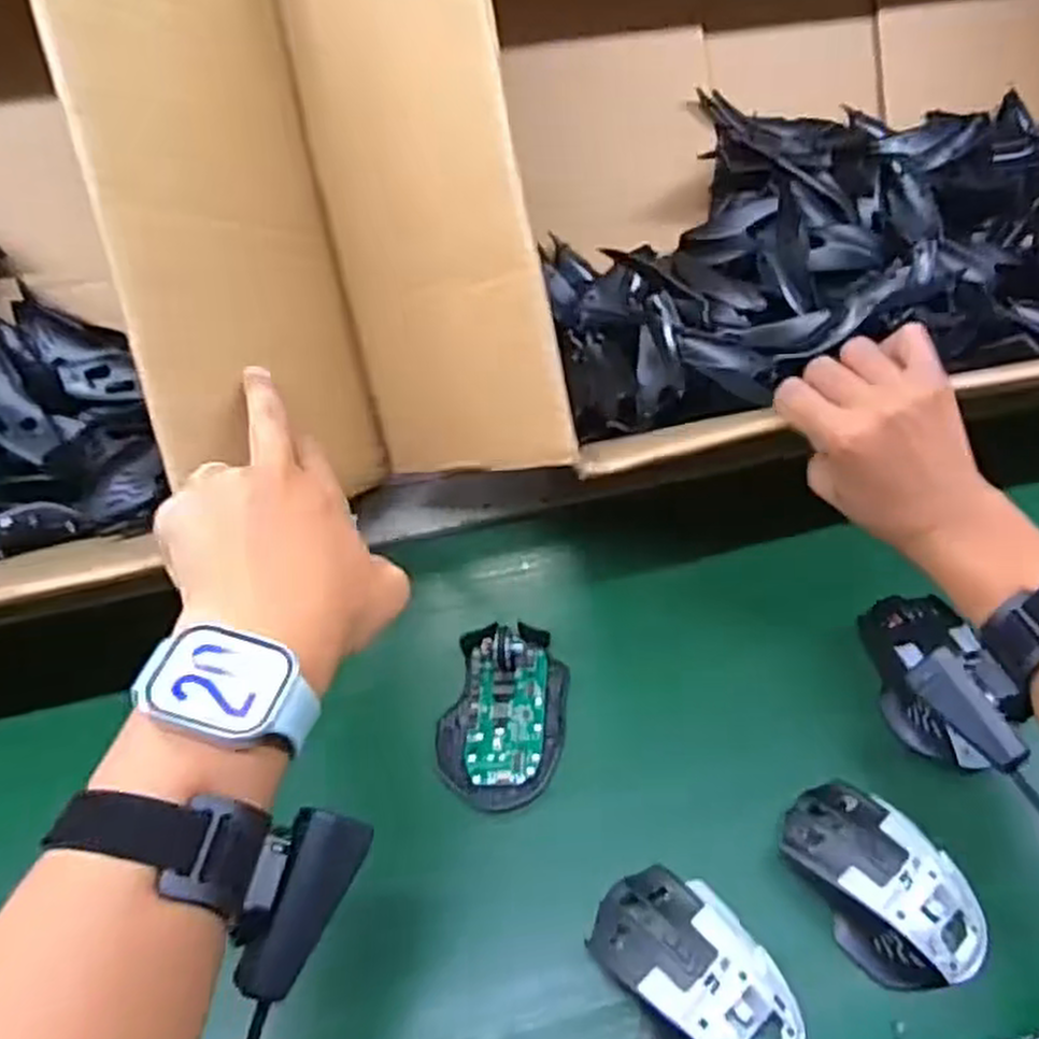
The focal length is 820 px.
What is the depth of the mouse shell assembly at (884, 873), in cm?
43.6
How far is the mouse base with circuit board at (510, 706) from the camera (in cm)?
49.8
